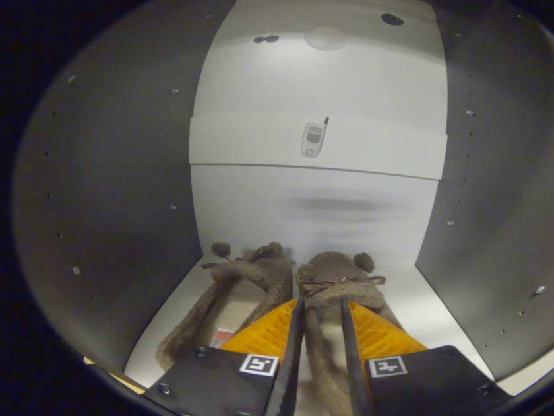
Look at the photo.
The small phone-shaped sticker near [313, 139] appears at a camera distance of 26.1 cm.
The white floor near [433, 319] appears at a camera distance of 16.3 cm.
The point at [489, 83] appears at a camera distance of 9.4 cm.
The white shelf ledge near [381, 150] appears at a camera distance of 24.9 cm.
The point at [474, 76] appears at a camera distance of 11.3 cm.
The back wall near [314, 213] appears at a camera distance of 29.9 cm.
